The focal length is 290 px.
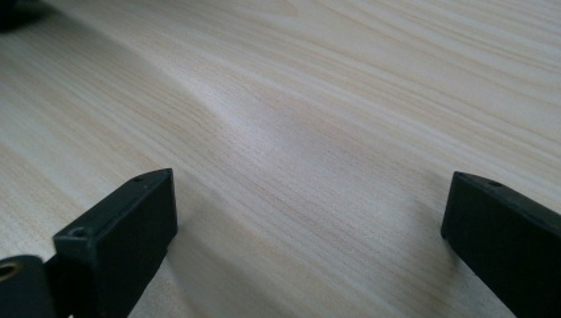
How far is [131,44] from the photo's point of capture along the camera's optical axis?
0.142 meters

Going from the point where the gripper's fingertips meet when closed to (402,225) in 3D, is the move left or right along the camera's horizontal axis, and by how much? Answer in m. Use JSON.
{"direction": "right", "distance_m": 0.035}

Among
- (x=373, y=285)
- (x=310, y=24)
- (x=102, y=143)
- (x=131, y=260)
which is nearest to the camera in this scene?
(x=131, y=260)

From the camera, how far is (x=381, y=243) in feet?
0.325

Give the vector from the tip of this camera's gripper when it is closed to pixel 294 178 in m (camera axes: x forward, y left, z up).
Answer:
(-0.003, 0.003, -0.001)

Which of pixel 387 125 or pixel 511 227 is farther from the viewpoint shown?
pixel 387 125

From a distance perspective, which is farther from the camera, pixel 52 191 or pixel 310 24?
pixel 310 24

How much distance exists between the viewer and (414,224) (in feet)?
0.334

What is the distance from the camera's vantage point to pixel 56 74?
13.3cm

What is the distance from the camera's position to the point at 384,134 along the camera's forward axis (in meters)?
0.118

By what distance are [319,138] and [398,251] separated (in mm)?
51

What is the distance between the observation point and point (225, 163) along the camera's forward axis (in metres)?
0.113

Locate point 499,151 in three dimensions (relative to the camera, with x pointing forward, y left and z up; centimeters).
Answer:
(11.4, -8.8, 0.3)

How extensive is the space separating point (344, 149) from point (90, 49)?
0.131m

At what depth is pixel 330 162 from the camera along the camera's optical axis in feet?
0.370

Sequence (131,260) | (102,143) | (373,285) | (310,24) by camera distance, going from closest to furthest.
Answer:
(131,260) < (373,285) < (102,143) < (310,24)

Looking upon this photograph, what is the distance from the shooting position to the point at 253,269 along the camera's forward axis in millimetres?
95

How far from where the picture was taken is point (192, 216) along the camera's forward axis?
104mm

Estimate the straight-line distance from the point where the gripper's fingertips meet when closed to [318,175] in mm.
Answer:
6

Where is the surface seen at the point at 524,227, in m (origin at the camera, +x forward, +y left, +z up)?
(0.060, -0.051, -0.014)

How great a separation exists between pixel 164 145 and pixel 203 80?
3.6cm

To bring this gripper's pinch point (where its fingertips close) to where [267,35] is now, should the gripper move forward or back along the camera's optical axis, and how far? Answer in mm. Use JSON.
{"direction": "forward", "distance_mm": 32}

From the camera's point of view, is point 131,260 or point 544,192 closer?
point 131,260

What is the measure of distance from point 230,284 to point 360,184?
5.8cm

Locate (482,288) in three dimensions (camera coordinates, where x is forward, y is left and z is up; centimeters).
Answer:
(9.3, -6.6, -4.2)

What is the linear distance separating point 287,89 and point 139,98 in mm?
66

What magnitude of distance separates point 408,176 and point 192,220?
8.2 centimetres
